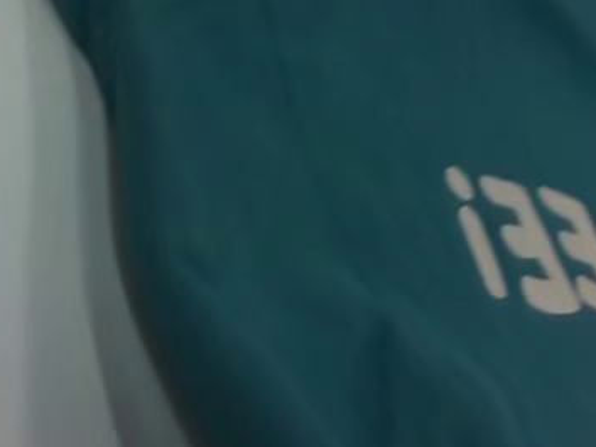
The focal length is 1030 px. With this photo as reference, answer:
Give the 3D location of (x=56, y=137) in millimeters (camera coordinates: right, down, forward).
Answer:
(-57, -20, 237)

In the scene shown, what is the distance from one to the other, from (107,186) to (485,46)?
230 mm

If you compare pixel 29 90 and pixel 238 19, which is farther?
pixel 238 19

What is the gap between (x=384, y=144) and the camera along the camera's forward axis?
33.2 cm

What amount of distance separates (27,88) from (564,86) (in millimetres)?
287

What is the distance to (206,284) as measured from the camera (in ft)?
0.76

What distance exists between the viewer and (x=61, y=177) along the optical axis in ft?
0.76

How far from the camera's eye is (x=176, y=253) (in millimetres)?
231

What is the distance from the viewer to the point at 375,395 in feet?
0.85

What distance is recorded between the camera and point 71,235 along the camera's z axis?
225 millimetres

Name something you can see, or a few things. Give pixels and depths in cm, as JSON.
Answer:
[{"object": "shirt", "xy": [360, 36], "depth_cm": 35.8}]

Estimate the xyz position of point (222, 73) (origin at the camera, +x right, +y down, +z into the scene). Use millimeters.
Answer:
(-21, -42, 287)

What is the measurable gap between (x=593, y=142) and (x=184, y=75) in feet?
0.78

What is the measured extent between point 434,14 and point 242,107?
0.491ft

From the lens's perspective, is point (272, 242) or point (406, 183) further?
point (406, 183)

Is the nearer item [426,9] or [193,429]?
[193,429]

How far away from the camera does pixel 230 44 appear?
29.8 centimetres

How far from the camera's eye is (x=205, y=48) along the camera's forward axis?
0.939ft
